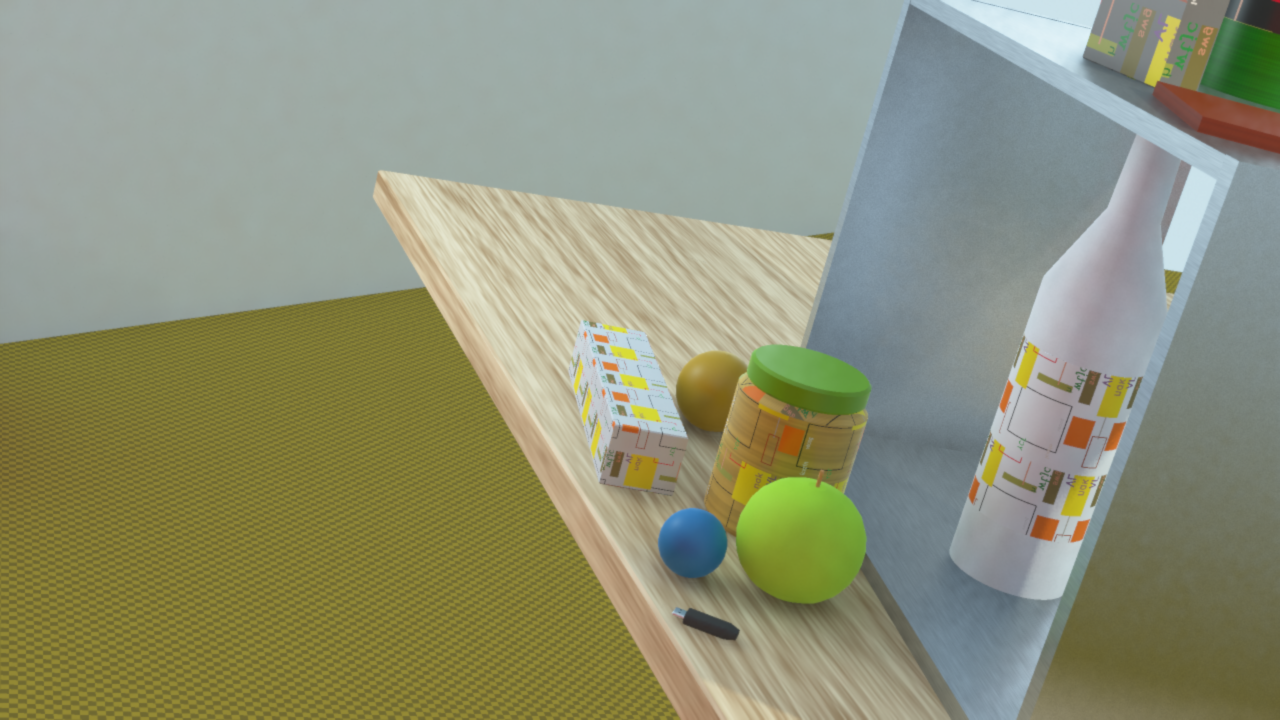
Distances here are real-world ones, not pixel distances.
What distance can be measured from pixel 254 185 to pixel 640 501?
9.273 ft

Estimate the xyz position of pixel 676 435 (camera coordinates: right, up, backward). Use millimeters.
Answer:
(23, -47, -1084)

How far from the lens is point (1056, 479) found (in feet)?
3.389

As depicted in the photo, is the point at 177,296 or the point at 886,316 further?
the point at 177,296

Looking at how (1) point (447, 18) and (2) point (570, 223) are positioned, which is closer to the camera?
(2) point (570, 223)

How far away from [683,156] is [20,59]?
2263mm

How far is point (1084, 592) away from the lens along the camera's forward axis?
0.812 metres

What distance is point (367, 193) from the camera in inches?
158.78

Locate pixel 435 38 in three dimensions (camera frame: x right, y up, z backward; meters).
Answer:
(-0.473, 0.744, -4.008)

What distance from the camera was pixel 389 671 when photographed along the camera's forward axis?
2611mm

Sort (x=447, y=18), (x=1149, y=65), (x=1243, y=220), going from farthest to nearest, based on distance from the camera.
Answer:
1. (x=447, y=18)
2. (x=1149, y=65)
3. (x=1243, y=220)

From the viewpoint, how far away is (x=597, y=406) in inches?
44.73

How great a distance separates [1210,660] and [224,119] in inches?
120.24

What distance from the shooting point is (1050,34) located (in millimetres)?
1069

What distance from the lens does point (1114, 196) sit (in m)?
1.012

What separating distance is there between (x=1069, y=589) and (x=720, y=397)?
0.407 m

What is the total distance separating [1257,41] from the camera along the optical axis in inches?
38.79
